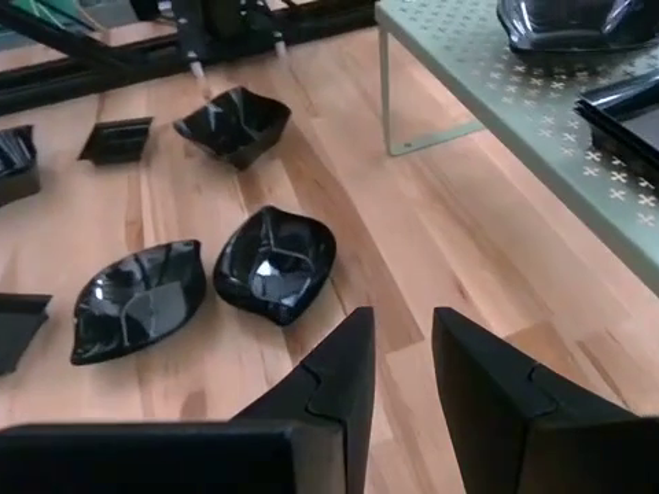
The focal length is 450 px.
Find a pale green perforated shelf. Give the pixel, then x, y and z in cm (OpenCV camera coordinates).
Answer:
(633, 206), at (12.2, -1.6, 16.9)

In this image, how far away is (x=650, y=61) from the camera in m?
0.228

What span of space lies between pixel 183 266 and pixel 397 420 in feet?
0.587

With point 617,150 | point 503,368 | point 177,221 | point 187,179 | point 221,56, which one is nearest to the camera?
point 503,368

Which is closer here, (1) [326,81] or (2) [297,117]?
(2) [297,117]

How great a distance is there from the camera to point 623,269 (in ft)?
0.996

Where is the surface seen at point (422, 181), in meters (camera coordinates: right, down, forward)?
(0.082, -0.058, 0.387)

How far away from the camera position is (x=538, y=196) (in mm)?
360

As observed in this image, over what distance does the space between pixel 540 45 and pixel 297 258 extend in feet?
0.639

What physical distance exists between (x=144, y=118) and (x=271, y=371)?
32.5 centimetres

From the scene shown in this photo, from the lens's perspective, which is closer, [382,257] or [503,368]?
[503,368]

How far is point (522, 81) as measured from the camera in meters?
0.233

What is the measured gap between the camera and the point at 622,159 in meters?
0.178

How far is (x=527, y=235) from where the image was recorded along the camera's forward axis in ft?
1.096

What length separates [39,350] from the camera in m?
0.325

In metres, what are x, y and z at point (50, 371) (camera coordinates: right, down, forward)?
(-0.188, 0.084, 0.312)

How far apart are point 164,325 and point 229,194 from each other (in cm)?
15.2

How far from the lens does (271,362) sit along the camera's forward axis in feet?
0.966
